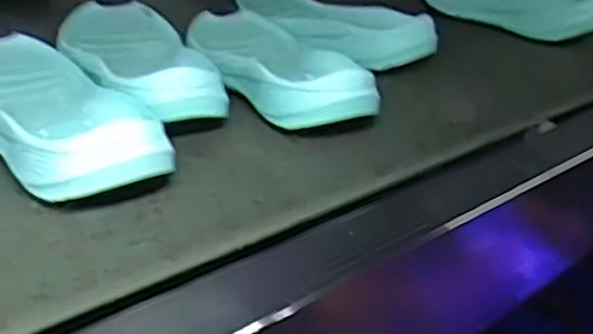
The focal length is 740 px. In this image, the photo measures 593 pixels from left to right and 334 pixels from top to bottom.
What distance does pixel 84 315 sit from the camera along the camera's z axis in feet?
1.00

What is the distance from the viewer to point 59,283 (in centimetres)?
32.2

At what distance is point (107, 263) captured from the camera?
33.8 cm

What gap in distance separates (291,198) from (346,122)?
11.2 centimetres

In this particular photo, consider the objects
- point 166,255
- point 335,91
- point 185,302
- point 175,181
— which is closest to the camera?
point 185,302

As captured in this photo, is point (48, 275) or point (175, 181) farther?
point (175, 181)

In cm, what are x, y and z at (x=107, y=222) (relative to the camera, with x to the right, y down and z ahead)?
(-9.2, 2.7, 37.3)

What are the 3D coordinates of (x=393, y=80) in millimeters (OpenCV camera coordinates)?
(77, -69, 585)

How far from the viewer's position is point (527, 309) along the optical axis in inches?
45.12

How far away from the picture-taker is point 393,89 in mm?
568

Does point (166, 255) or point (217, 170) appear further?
point (217, 170)

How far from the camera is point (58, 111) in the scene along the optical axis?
45.0 centimetres

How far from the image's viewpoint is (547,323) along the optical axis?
111.7cm

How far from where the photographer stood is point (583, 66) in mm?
651

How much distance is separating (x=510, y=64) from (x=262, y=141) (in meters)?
0.30

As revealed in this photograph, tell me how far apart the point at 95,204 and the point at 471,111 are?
0.28 meters

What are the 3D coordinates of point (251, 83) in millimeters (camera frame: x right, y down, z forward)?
(-30, -57, 515)

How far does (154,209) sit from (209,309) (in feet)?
0.32

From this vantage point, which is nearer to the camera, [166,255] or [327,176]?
[166,255]

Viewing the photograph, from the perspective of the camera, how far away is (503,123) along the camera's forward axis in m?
0.51

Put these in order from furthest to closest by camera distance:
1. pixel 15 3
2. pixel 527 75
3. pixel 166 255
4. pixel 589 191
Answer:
pixel 589 191 > pixel 15 3 > pixel 527 75 > pixel 166 255

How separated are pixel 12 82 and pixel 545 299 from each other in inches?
36.62

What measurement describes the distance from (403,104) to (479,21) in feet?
0.96
